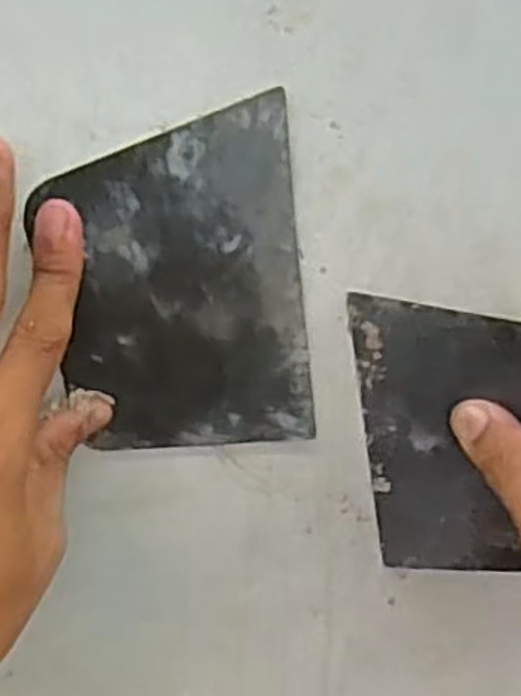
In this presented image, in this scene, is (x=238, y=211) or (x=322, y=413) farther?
(x=322, y=413)

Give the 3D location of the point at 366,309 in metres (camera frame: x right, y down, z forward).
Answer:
(0.041, -0.015, 0.370)

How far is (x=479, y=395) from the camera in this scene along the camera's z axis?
0.369m

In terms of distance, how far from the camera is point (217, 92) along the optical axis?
0.323m

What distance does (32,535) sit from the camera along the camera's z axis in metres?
0.320

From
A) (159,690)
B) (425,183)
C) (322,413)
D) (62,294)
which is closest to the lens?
(62,294)

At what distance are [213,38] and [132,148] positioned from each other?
4.5 cm

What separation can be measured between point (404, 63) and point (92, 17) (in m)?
0.109

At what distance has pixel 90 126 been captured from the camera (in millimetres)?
319

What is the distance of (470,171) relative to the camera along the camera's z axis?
35.9 cm

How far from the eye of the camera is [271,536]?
1.363 feet

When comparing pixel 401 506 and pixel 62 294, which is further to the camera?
pixel 401 506

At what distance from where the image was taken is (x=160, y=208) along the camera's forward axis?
0.337m

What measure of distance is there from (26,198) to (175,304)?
0.070 meters

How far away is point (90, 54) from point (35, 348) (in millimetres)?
99

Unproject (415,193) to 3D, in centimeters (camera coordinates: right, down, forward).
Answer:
(5.7, -5.7, 35.8)

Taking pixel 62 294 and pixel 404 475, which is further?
pixel 404 475

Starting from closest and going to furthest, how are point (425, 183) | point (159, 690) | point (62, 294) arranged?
point (62, 294)
point (425, 183)
point (159, 690)

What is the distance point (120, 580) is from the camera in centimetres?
40.9

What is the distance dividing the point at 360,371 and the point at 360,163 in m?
0.086

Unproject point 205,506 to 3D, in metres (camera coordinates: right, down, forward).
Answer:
(-0.024, 0.071, 0.400)

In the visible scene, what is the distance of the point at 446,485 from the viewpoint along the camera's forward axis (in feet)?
1.310

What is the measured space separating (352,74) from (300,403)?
0.130m
